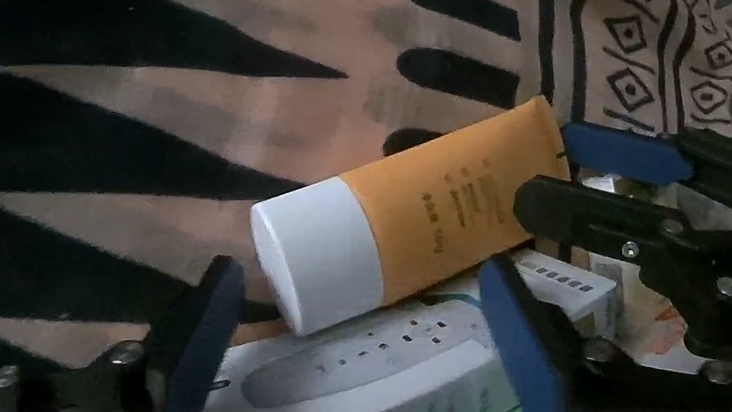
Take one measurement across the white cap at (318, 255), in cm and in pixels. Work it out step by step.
True span: about 3.6 cm
Edge pixels: (296, 190), (340, 321)
Span in pixels = sqrt((340 - 296)^2 + (321 - 190)^2) = 138 px
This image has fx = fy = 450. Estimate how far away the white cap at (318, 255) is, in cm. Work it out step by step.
Depth = focal length * true span / span in pixels = 450 * 3.6 / 138 = 11.7 cm
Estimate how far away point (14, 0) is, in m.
0.10
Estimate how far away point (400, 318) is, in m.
0.12
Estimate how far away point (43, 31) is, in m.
0.10
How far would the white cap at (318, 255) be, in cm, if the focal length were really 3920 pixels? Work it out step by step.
Depth = focal length * true span / span in pixels = 3920 * 3.6 / 138 = 102.3 cm
